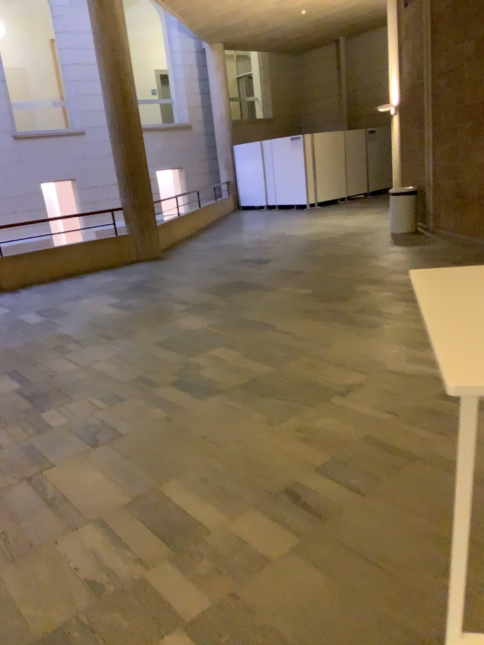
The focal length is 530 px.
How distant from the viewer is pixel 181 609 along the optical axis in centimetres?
183

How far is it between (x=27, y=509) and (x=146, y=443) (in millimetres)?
695

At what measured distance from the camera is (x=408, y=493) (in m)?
2.31

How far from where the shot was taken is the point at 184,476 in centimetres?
262

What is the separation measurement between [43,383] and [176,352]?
1.04 metres

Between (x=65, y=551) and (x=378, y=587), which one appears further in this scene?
(x=65, y=551)

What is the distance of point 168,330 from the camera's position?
16.3 ft

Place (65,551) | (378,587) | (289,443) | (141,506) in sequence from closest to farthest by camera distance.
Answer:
1. (378,587)
2. (65,551)
3. (141,506)
4. (289,443)

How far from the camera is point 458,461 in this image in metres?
1.13

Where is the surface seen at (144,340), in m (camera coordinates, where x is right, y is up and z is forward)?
(-0.87, -0.22, 4.76)

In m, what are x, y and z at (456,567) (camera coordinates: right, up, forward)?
(0.50, -0.59, 1.25)

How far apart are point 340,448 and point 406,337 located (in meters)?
1.72

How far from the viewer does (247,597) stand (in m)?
1.85

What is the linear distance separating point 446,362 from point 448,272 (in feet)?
1.61

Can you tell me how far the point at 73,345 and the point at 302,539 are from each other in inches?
131

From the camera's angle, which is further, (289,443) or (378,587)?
(289,443)

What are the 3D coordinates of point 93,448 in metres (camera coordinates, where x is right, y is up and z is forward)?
(-0.82, -0.74, 2.98)

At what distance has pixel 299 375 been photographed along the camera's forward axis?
145 inches

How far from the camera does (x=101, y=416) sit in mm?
3377

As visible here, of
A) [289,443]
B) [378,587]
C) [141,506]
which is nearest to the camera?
[378,587]

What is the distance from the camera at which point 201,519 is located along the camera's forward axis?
7.50 ft

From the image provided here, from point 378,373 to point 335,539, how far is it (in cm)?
167
